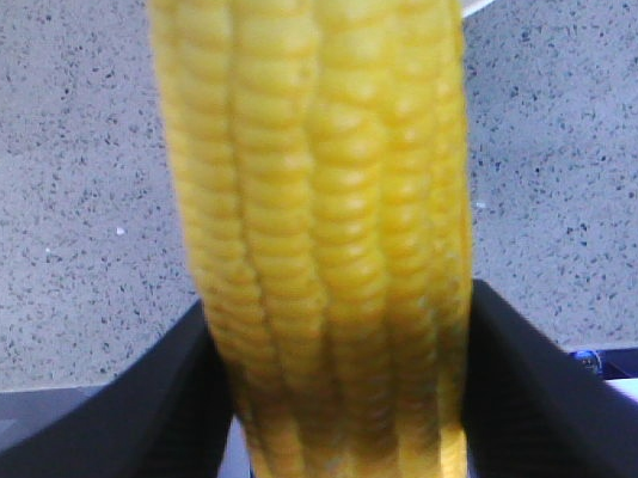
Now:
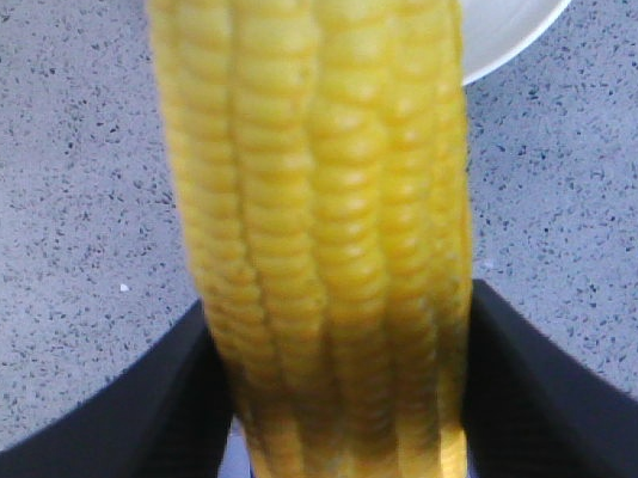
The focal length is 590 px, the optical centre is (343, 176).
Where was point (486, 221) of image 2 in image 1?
[479, 162]
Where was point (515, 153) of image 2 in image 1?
[507, 95]
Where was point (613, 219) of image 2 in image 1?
[604, 159]
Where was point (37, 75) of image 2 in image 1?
[34, 22]
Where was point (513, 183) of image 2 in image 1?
[505, 124]
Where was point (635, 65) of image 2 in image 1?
[625, 6]
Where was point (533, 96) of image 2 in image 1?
[525, 38]
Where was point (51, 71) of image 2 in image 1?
[48, 18]
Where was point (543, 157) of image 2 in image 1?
[534, 98]
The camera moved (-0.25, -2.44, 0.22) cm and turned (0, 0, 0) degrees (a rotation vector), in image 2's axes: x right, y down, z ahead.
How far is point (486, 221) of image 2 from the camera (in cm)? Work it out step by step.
Match in image 1: (479, 162)
Lens distortion: small
Without the rotation = (479, 162) rotated by (0, 0, 0) degrees = (479, 162)
Shift in y = 162 - 221 = -59 px
Pixels from centre = 162 - 176 = -14 px
Depth = (focal length * move down - pixels from centre * move ahead) / shift = (590 * (-2.44) - (-14) * 0.22) / (-59) = (-1439.6 - (-3.08)) / (-59) = -1436.52 / (-59) = 24.3 cm
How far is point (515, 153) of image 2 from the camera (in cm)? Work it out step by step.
Match in image 1: (507, 95)
Lens distortion: small
Without the rotation = (507, 95) rotated by (0, 0, 0) degrees = (507, 95)
Shift in y = 95 - 153 = -58 px
Pixels from centre = 95 - 176 = -81 px
Depth = (focal length * move down - pixels from centre * move ahead) / shift = (590 * (-2.44) - (-81) * 0.22) / (-58) = (-1439.6 - (-17.82)) / (-58) = -1421.78 / (-58) = 24.5 cm
